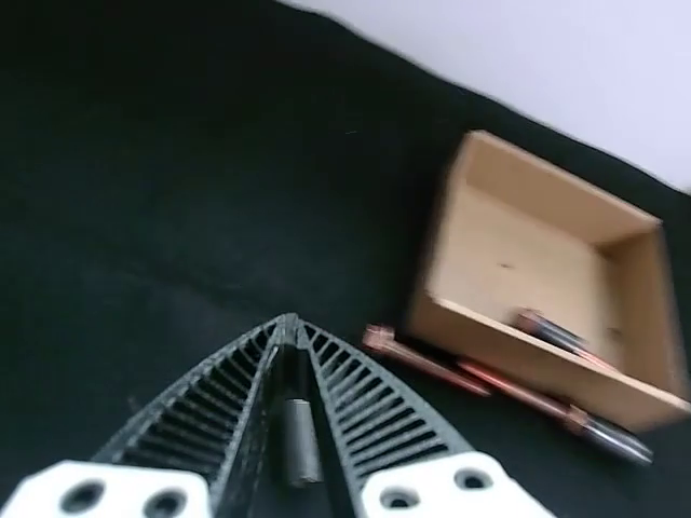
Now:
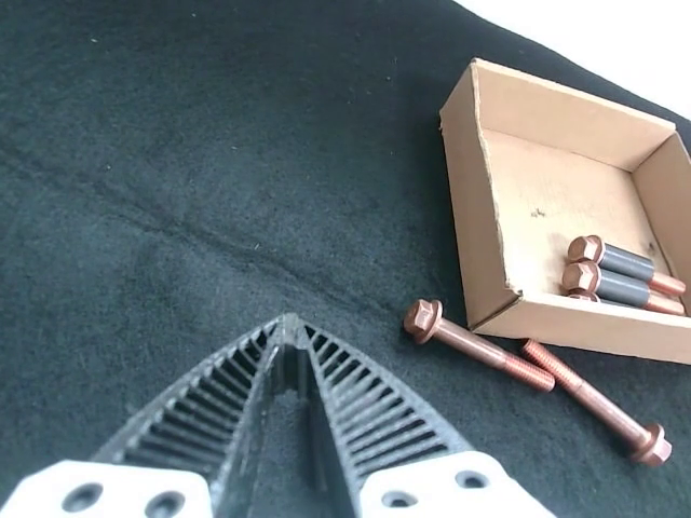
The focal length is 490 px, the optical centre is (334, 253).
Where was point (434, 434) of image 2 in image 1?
on the gripper
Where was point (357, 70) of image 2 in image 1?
[328, 134]
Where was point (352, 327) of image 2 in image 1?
hidden
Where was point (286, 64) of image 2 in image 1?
[266, 129]
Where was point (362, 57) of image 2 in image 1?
[333, 123]
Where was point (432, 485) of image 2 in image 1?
on the gripper
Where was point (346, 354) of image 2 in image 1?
on the gripper
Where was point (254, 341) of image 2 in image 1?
on the gripper
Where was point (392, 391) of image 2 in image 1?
on the gripper
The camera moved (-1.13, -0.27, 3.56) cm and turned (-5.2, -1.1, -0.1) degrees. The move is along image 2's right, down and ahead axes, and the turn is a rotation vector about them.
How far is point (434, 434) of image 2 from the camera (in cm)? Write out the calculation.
In image 1: it moves with the camera, so can't triangulate
Depth by eye ≈ 8.8 cm
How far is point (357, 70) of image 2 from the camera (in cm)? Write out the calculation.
In image 1: (328, 134)
Lens distortion: small
With the camera's turn undone = (328, 134) rotated by (5.2, 1.1, 0.1) degrees = (338, 86)
Disparity in x = 338 - 357 = -19 px
Pixels from centre = 338 - 334 = 4 px
Depth = (focal length * move right - pixels from centre * move ahead) / disparity = (490 * (-1.13) - 4 * 3.56) / (-19) = (-553.7 - 14.24) / (-19) = -567.94 / (-19) = 29.9 cm
